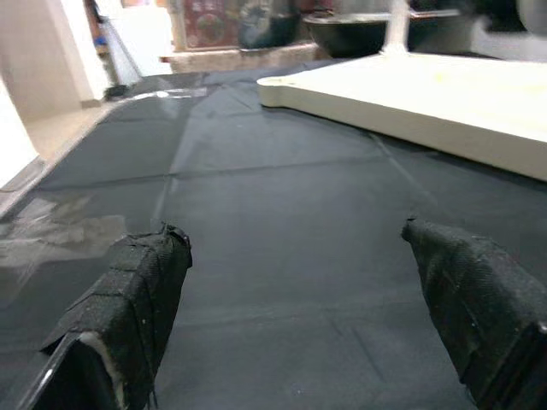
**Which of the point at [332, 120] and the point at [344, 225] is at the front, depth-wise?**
point at [344, 225]

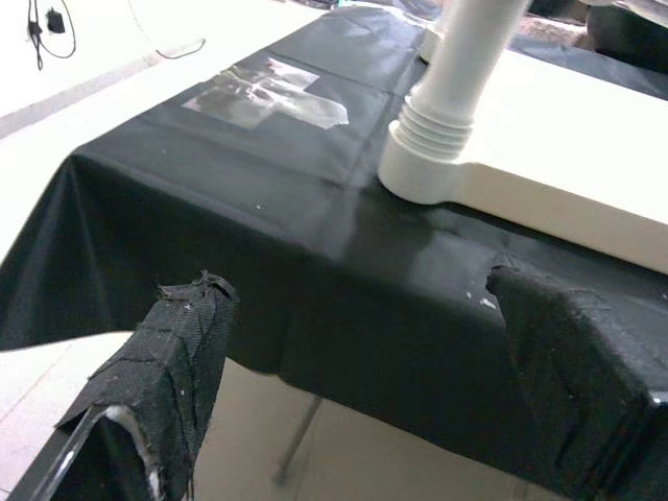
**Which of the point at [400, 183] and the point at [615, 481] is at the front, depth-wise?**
point at [615, 481]

